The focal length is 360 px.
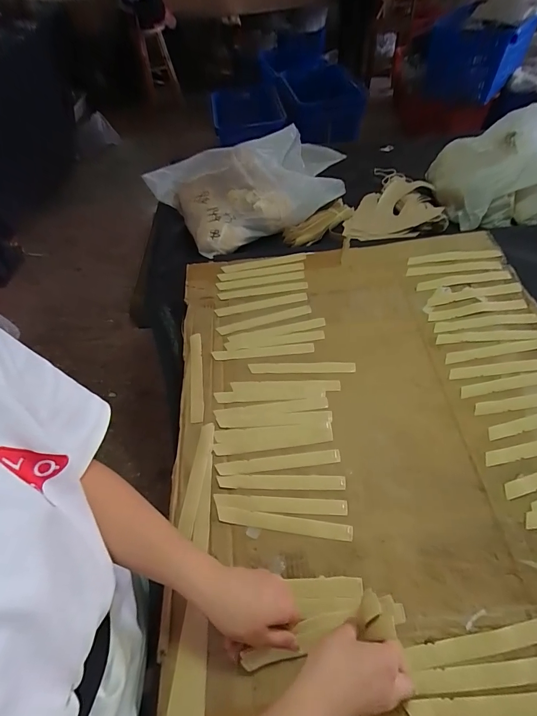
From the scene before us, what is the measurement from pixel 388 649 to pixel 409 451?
24.3cm

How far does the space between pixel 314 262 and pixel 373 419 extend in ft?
1.17

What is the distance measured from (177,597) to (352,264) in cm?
62.8

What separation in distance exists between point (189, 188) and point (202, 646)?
0.83 meters

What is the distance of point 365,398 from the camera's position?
22.46 inches

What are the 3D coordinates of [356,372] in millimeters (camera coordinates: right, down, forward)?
(145, 24, 594)

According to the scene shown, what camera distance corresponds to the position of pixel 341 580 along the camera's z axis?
17.09 inches

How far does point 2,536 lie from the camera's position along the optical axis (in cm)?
20.8

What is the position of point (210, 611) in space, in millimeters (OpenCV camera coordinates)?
(-57, 246, 352)

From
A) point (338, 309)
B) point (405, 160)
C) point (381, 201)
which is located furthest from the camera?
point (405, 160)

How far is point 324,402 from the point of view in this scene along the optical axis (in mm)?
572

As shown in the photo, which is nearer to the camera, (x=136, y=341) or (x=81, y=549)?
(x=81, y=549)

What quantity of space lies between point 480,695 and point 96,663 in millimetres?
379

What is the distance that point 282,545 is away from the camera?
0.46 meters

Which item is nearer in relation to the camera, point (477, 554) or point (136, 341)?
point (477, 554)

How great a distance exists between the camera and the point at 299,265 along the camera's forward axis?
74.5 cm

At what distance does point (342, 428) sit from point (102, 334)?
159.5 cm

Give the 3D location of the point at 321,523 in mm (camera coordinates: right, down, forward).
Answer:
(69, 215, 473)

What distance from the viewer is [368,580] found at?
1.422ft

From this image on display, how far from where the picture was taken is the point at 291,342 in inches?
25.07

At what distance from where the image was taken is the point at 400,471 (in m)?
0.51

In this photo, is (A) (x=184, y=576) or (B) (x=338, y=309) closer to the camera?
(A) (x=184, y=576)

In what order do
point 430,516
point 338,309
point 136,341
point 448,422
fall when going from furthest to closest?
point 136,341 → point 338,309 → point 448,422 → point 430,516
